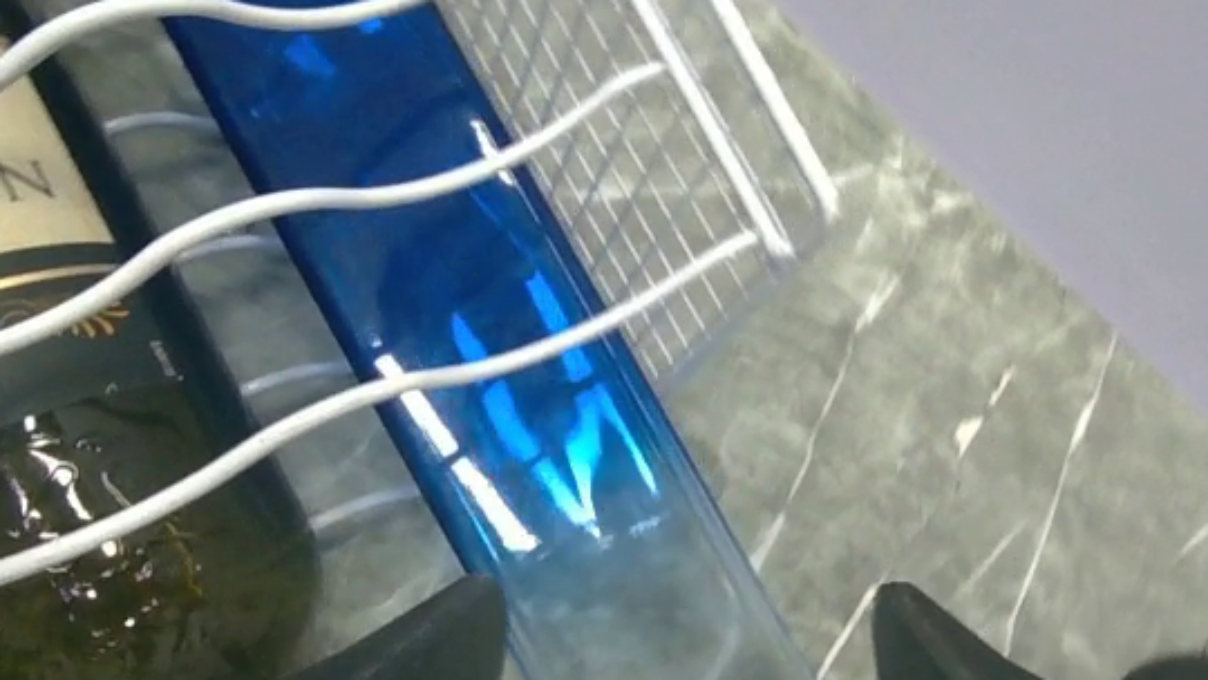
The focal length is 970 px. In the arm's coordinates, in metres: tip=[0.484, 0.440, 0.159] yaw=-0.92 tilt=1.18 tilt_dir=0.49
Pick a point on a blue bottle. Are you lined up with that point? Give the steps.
Blue bottle: at (658, 658)
Spot straight below the gripper: (562, 651)
Gap right in the picture ≈ 0.022 m
Gap up in the picture ≈ -0.002 m
Picture right, in the arm's axes = (cos(yaw), sin(yaw)) = (cos(-0.92), sin(-0.92)) = (0.606, -0.796)
Picture up, in the arm's axes = (-sin(yaw), cos(yaw)) = (0.796, 0.606)
Move = gap right · picture right + gap up · picture up = 0.022 · (0.606, -0.796) + (-0.002) · (0.796, 0.606) = (0.012, -0.019) m
New position = tip + move = (0.484, 0.440) + (0.012, -0.019) = (0.496, 0.421) m
Distance to move = √(0.012² + (-0.019)²) = 0.022 m
Lined up (within 0.02 m)? 0.022 ≥ 0.02, so no
